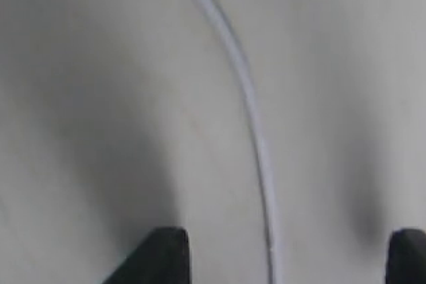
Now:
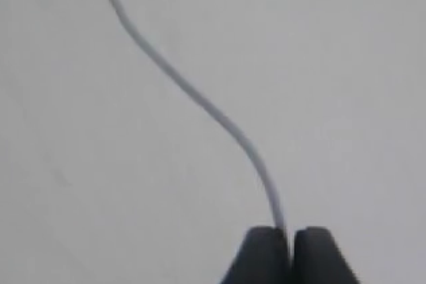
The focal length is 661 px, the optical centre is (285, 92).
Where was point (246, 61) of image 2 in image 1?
out of view
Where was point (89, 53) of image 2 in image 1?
out of view
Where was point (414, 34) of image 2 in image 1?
out of view
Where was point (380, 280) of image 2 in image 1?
out of view
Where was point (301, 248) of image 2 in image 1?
on the gripper
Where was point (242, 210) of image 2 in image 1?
out of view
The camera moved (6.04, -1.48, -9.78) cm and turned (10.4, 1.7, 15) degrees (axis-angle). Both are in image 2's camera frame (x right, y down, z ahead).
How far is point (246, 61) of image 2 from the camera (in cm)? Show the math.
In image 1: out of view, so can't triangulate
Depth by eye ≈ 24.1 cm
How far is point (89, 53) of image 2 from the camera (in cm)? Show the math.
In image 1: out of view, so can't triangulate
Depth by eye ≈ 23.1 cm
